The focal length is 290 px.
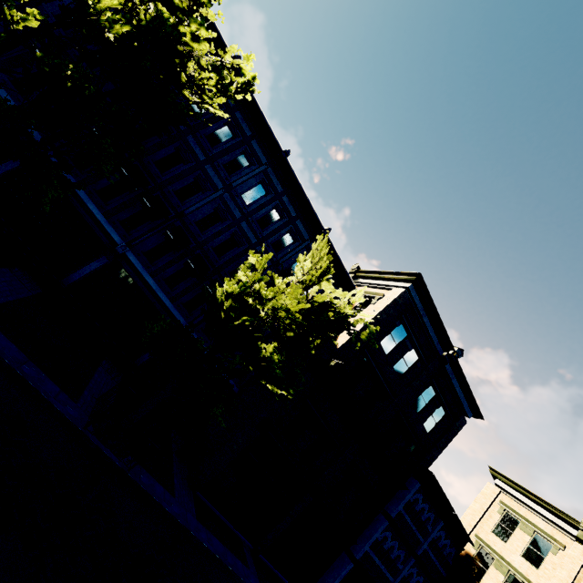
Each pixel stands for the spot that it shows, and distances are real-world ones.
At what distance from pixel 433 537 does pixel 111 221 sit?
26.3 meters

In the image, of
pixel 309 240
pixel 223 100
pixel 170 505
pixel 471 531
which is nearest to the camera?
pixel 170 505

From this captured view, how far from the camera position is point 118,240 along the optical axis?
13859 mm

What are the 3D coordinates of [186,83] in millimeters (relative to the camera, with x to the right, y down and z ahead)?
(-3389, -6705, 9391)

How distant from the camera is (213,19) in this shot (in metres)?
9.12

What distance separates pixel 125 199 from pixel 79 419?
10.1 meters

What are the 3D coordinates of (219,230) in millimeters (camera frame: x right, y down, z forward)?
(-3894, -3299, 15875)

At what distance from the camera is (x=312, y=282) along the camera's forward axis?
36.3 ft

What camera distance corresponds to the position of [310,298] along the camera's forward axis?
1184 cm

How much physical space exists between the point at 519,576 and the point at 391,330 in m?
17.2

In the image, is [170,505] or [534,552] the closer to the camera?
[170,505]

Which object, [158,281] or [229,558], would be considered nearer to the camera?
[229,558]

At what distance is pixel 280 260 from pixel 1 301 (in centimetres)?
1202

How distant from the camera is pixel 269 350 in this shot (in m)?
10.6

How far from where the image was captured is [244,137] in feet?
52.4

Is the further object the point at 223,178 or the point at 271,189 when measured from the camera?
the point at 271,189

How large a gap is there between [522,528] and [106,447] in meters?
25.9

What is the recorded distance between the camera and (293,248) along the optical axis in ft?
58.8

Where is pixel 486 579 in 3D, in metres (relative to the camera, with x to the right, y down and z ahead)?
(12.28, 18.11, 18.31)

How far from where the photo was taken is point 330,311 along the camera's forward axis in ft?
34.7

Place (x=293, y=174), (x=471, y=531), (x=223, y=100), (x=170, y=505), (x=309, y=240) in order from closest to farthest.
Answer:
(x=170, y=505) → (x=223, y=100) → (x=293, y=174) → (x=309, y=240) → (x=471, y=531)

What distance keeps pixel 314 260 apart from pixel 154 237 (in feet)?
28.4

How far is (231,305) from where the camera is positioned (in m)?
9.81
